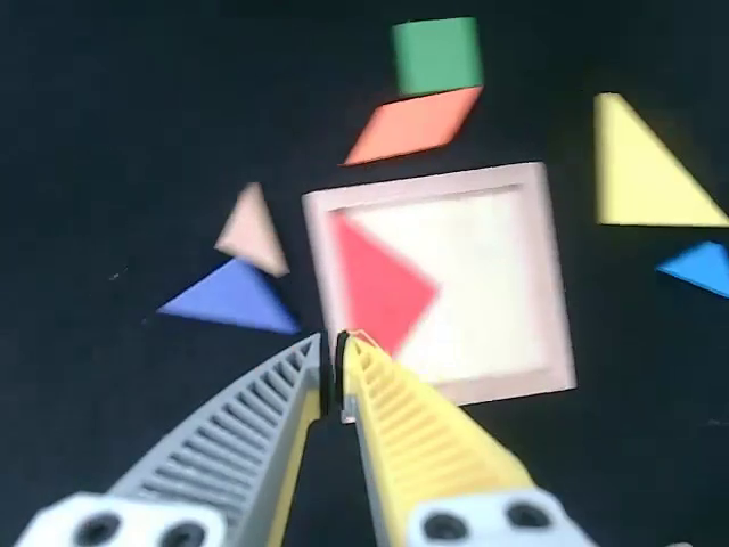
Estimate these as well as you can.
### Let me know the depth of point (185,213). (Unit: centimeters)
That's 26.1 centimeters.

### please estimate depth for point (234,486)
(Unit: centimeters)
Roughly 8.2 centimeters.

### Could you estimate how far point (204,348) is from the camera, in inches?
Point (204,348) sits about 10.4 inches away.

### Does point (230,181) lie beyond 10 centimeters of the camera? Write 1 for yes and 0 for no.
1

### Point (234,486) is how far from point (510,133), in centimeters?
24.1 centimeters or so.

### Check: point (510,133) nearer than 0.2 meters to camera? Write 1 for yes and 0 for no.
0

